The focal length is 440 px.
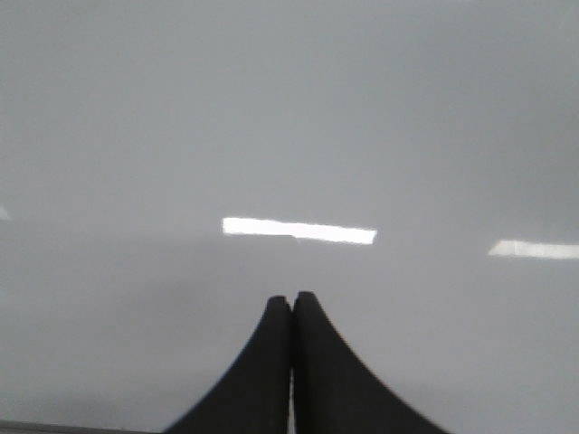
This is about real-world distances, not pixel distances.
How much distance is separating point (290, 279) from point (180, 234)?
0.054 meters

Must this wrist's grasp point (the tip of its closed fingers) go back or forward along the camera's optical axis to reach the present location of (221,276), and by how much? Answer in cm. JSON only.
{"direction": "forward", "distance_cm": 8.2}

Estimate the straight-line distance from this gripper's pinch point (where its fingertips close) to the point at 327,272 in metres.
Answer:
0.084

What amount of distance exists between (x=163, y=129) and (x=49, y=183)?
0.054m

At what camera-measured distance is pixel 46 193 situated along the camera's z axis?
0.195m

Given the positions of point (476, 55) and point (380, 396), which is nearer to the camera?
point (380, 396)

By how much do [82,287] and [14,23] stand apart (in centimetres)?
12.2

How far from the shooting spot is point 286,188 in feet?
0.666

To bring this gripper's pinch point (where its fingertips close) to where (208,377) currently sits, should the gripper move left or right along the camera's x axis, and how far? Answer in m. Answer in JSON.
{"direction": "left", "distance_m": 0.038}

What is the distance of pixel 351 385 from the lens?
0.243ft

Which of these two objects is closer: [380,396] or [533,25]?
[380,396]

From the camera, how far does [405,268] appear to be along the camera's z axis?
0.200 metres

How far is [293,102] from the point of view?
0.678 feet

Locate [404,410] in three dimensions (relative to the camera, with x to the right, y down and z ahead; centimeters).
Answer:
(1.7, 3.1, 6.7)

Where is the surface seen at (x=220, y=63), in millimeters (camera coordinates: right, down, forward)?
(-34, -67, 207)

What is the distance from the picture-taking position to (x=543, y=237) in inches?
8.07

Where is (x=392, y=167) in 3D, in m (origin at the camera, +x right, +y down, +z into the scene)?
(0.046, -0.018, 0.204)

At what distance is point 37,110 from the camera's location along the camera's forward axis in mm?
198

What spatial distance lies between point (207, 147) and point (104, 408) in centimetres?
12.1

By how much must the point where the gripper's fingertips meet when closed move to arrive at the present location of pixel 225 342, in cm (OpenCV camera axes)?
(-3.1, 2.8, 7.9)

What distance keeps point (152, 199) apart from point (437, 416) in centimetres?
15.9

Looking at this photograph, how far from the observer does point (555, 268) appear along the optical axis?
8.03 inches

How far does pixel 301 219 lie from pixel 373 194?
0.114ft

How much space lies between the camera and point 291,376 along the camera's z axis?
3.69 inches
